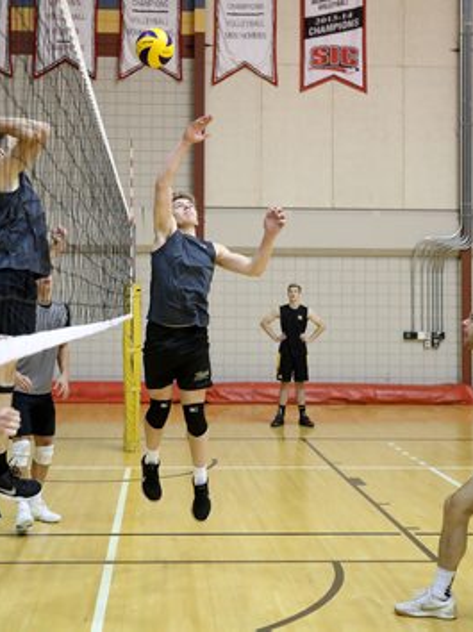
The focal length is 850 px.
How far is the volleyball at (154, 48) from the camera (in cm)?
602.0
